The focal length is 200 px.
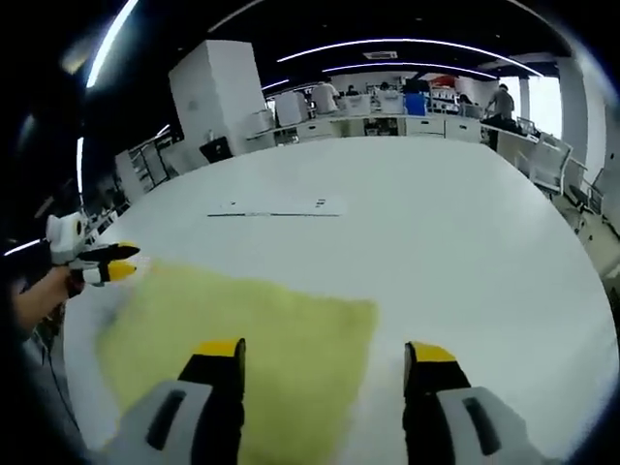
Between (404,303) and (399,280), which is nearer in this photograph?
(404,303)

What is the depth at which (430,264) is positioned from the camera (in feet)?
0.602

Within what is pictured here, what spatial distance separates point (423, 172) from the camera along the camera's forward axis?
0.363m

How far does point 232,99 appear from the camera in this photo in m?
2.027

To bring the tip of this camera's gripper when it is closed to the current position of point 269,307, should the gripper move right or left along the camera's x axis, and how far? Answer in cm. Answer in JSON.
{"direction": "left", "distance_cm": 5.9}

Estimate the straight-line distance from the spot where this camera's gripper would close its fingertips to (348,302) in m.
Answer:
0.046

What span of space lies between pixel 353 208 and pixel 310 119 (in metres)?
2.277

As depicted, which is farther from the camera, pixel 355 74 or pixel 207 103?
pixel 355 74

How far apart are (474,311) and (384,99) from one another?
2.217 meters

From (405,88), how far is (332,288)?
6.009 m

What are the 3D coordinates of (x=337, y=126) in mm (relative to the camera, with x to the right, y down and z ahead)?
(187, -1380, 2027)

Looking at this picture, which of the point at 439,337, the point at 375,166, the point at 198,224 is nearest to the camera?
the point at 439,337

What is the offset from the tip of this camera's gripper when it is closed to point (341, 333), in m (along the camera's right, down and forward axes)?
(0.005, 0.012, 0.021)

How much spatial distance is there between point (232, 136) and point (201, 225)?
97.73 inches

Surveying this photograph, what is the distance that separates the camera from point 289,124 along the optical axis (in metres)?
1.989

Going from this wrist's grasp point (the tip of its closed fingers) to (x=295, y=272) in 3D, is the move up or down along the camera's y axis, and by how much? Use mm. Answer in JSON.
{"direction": "up", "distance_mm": 29}

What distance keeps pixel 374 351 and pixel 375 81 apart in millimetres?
6875

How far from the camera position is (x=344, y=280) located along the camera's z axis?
19.3 cm

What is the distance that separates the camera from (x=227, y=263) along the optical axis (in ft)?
0.820

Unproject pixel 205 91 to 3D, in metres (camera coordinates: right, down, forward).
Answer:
(-1.509, -2.045, 1.759)

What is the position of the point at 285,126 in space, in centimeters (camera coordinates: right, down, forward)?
(-40.8, -138.0, 200.6)

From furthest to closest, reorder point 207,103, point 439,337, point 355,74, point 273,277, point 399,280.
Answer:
point 355,74
point 207,103
point 273,277
point 399,280
point 439,337

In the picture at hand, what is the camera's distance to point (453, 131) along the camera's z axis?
142.9 centimetres

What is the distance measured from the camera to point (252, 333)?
159 millimetres

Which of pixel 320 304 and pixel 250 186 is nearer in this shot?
pixel 320 304

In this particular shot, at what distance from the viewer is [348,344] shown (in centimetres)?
14.1

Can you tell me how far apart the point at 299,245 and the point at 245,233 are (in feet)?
0.345
